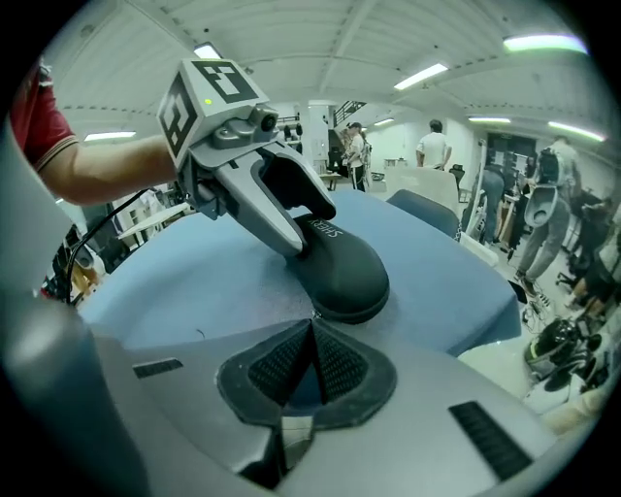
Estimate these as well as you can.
Query: Can you tell me which is farther away, the spot at (364,236) or the spot at (288,307)?
Result: the spot at (364,236)
Query: Between the spot at (239,184) and the spot at (432,282), what's closest to the camera?
Result: the spot at (239,184)
Query: the spot at (415,182) vs the spot at (204,188), which is further away
Result: the spot at (415,182)
Query: From where this photo was taken, how far away is the spot at (410,241)?
Result: about 212mm
Query: Say how far the spot at (415,182) is from the spot at (364,236).
Result: about 664mm
